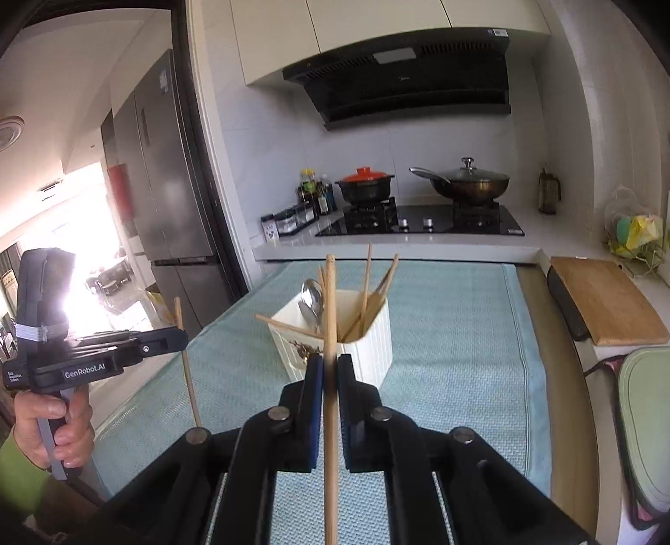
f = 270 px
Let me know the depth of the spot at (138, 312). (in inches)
140.8 in
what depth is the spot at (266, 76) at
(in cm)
91.5 cm
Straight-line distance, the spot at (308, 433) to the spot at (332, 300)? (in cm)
8.5 cm
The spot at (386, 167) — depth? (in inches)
49.7 in
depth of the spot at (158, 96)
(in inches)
33.3 in
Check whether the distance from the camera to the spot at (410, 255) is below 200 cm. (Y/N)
Y
